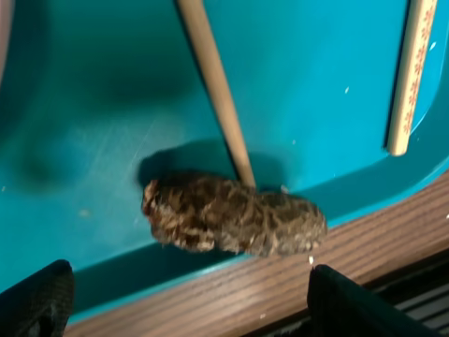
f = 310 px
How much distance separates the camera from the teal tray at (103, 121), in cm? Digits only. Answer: 10.6
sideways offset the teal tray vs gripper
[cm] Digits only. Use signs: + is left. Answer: +3.0
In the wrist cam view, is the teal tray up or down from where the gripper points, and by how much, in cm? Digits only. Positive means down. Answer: -4.1
